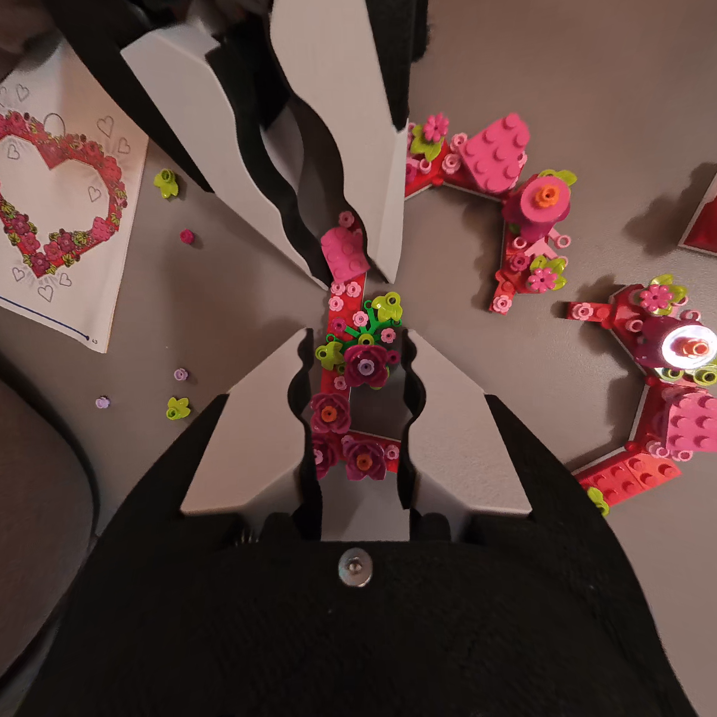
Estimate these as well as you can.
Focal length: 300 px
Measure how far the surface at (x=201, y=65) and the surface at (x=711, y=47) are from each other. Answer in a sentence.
That's roughly 0.182 meters.
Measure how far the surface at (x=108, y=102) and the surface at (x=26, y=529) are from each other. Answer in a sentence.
That's roughly 0.243 meters.
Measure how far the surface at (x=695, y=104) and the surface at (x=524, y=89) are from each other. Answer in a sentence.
That's roughly 0.064 meters.
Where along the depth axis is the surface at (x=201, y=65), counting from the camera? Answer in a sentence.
I'd estimate 0.083 meters.
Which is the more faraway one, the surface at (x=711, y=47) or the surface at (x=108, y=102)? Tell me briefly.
Looks like the surface at (x=108, y=102).
